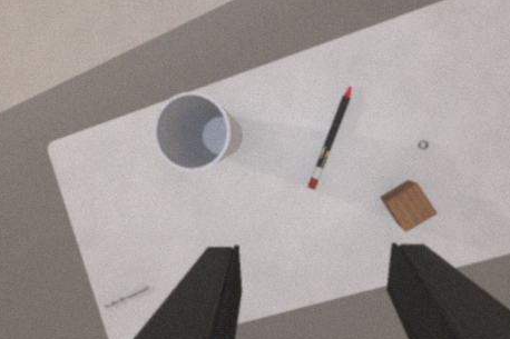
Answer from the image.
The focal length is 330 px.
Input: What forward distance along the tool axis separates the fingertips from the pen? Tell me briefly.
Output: 0.266 meters ahead.
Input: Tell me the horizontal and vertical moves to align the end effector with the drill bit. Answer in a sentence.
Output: The move is 0.197 meters to the left and 0.225 meters down.
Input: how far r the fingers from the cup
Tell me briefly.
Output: 0.292 meters away.
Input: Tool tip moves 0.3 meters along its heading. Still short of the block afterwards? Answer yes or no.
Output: No.
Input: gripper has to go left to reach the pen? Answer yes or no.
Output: No.
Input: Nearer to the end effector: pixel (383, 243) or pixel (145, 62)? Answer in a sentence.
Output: My pick is pixel (383, 243).
